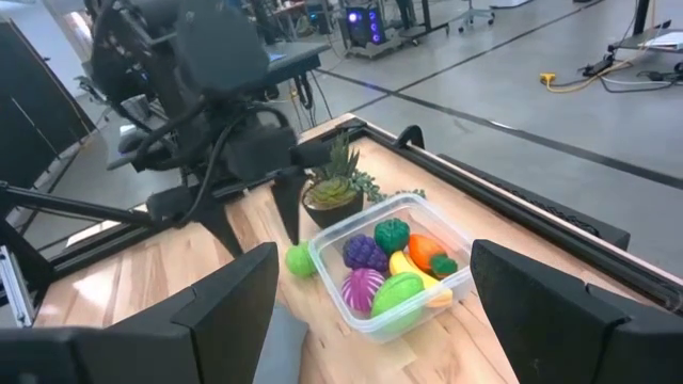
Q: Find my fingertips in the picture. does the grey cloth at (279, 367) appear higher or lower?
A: lower
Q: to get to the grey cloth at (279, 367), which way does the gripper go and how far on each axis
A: left 7.7 centimetres; down 24.1 centimetres; forward 17.8 centimetres
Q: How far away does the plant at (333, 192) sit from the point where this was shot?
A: 53.0 centimetres
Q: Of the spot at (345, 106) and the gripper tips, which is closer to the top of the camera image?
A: the spot at (345, 106)
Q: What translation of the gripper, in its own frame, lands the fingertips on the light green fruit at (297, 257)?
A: left 7.6 centimetres; down 20.1 centimetres; forward 33.2 centimetres
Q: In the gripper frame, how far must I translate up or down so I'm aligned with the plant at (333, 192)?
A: down 12.8 centimetres
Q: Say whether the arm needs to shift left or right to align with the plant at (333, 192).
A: left
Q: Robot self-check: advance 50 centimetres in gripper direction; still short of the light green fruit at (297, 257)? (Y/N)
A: N
